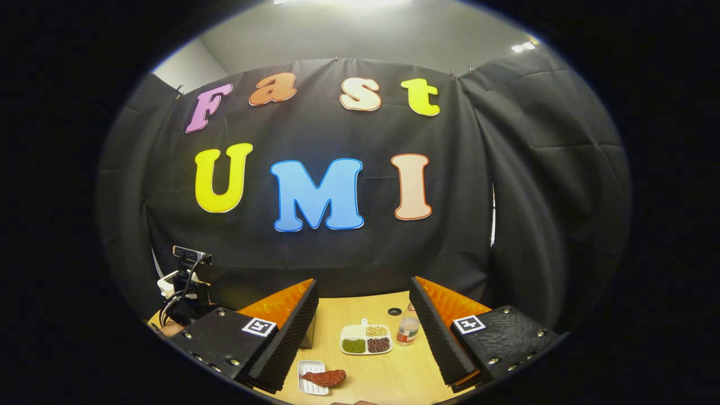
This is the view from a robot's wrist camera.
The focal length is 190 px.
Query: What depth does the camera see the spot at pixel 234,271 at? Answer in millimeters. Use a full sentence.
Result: The spot at pixel 234,271 appears at a camera distance of 607 millimeters.
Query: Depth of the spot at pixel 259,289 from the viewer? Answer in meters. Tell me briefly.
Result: The depth of the spot at pixel 259,289 is 0.63 meters.
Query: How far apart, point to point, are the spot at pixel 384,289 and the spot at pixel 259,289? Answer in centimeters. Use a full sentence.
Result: Taking depth into account, the spot at pixel 384,289 and the spot at pixel 259,289 are 56 centimeters apart.
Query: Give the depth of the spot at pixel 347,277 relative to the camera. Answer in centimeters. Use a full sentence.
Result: The spot at pixel 347,277 has a depth from the camera of 69 centimeters.
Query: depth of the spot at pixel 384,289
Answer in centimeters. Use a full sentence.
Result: The z-distance from the camera to the spot at pixel 384,289 is 72 centimeters.
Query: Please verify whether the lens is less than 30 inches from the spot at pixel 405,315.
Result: yep
